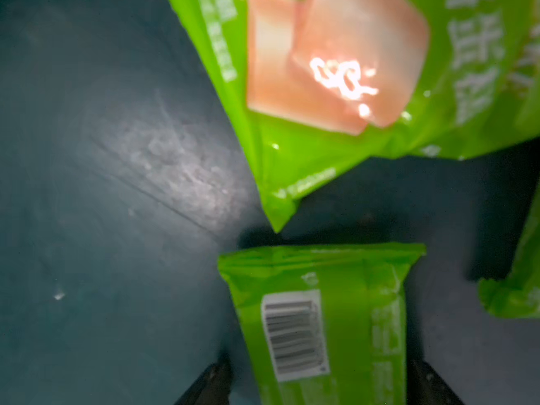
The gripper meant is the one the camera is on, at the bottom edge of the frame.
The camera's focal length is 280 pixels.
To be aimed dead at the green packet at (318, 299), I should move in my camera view up.
